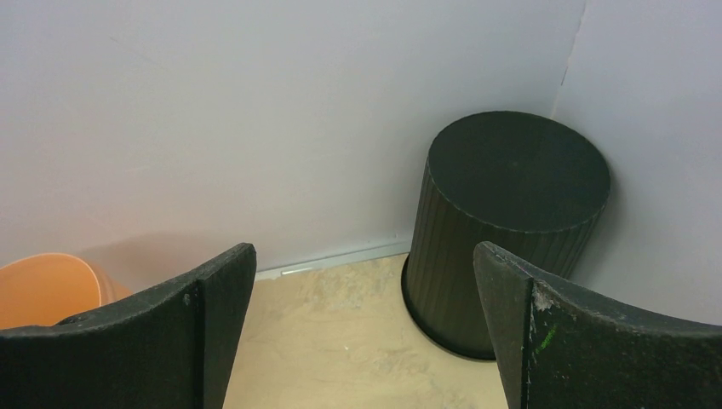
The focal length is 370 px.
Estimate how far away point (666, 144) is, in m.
0.30
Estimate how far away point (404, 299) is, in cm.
57.6
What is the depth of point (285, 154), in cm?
46.6
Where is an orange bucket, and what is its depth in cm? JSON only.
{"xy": [43, 285], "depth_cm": 48.0}
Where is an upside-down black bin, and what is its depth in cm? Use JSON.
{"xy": [511, 221], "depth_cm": 33.7}
